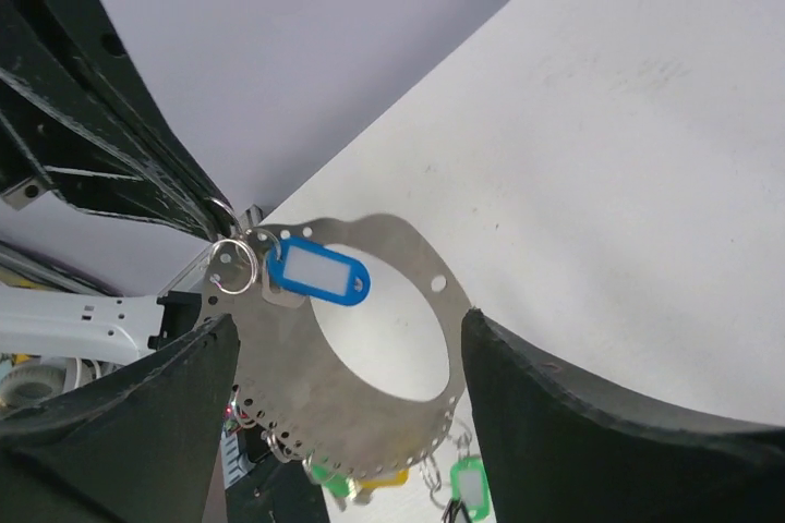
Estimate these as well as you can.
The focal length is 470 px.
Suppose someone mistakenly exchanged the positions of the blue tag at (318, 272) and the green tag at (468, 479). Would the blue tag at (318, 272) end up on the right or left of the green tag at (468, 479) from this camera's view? right
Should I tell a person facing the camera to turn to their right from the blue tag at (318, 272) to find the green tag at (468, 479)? no
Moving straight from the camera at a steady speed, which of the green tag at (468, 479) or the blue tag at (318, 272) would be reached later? the green tag
